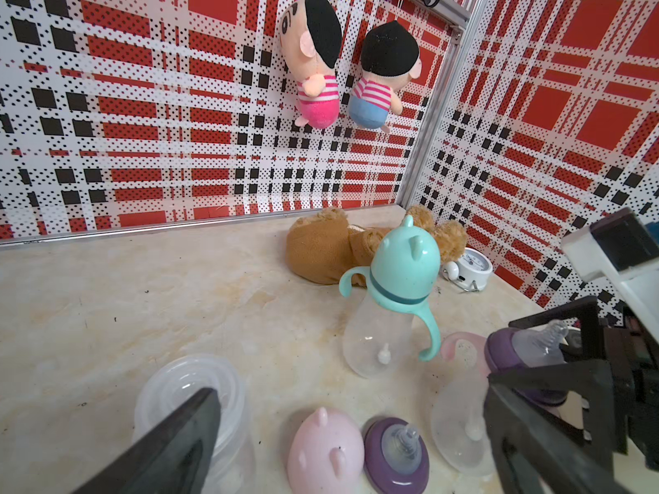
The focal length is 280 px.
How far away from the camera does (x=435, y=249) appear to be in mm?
259

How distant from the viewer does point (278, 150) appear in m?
0.61

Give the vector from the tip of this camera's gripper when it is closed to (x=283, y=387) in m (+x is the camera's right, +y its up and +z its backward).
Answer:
(-0.057, -0.095, -0.215)

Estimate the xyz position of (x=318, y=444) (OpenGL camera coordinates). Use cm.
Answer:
(-0.7, -15.0, -22.8)

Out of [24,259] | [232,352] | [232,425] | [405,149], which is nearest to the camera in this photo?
[232,425]

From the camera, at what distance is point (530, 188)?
613mm

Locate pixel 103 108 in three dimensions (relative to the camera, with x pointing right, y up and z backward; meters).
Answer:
(-0.319, 0.186, -0.418)

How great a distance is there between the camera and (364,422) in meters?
0.29

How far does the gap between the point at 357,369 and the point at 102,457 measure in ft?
0.79

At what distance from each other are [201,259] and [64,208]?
22.1 cm

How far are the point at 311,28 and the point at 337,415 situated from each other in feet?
1.51

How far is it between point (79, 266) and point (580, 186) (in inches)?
34.59

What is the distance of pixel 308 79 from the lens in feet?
1.45

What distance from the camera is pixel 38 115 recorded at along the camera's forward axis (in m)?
0.39

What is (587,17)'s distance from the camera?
1.611ft

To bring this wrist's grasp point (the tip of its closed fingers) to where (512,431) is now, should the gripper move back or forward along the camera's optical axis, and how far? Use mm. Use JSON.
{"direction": "back", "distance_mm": 20}

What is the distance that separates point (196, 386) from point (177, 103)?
0.45 metres

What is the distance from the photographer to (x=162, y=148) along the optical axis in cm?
48.6

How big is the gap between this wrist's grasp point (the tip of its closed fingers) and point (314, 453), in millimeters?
170

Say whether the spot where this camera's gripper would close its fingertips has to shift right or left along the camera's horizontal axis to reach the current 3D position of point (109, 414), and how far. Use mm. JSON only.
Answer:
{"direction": "left", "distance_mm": 202}

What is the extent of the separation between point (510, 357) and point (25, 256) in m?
0.57

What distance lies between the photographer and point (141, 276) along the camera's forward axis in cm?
40.2

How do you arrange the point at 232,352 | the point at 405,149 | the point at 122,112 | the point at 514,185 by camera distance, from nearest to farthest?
the point at 232,352
the point at 122,112
the point at 514,185
the point at 405,149

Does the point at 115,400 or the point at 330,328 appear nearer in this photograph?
the point at 115,400

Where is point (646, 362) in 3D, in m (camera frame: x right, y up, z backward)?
(0.197, -0.067, -0.158)

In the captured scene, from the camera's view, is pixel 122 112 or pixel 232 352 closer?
pixel 232 352

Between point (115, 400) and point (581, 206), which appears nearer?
point (115, 400)
